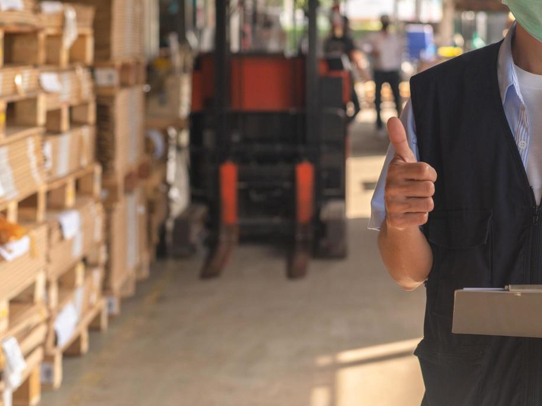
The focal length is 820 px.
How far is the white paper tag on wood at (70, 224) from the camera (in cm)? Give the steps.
Edges: (69, 209), (69, 239)
Real span ≈ 17.4 cm
Span in the image = 239 - 209 = 30 px
Depth = focal length × real span / span in the image = 820 × 17.4 / 30 = 475.6 cm
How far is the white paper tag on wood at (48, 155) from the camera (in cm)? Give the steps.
Edges: (48, 137), (50, 173)
Real span ≈ 19.9 cm
Span in the image = √((50 - 48)² + (173 - 137)²) = 36 px
Depth = focal length × real span / span in the image = 820 × 19.9 / 36 = 453.3 cm
